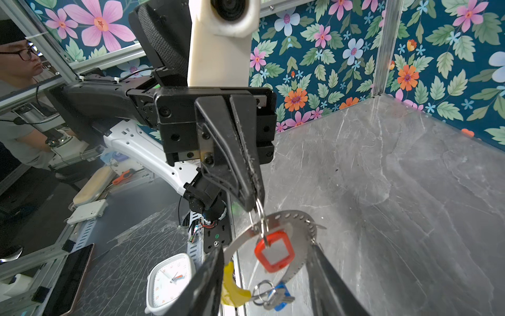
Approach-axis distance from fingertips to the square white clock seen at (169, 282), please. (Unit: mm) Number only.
159
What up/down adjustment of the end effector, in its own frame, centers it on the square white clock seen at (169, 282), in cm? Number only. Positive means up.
-30.9
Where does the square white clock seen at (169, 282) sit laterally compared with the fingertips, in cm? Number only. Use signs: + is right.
-19.9
